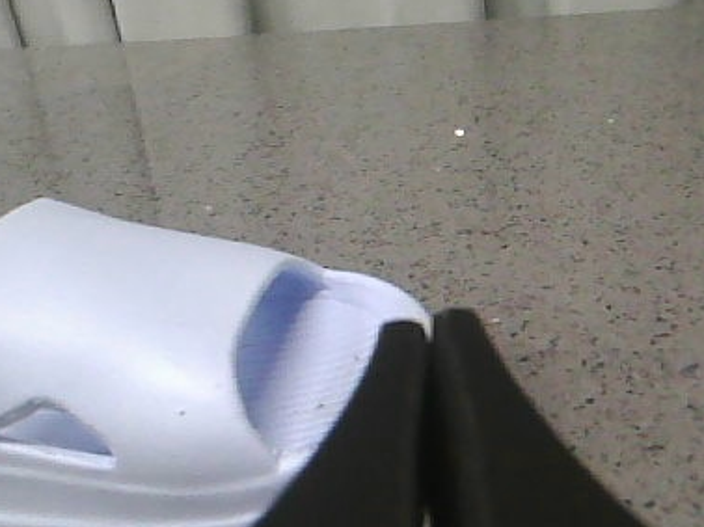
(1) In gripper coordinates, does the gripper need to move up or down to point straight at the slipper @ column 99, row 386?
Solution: You'd move down.
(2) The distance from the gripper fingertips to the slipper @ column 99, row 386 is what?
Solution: Around 0.122 m, I'd say.
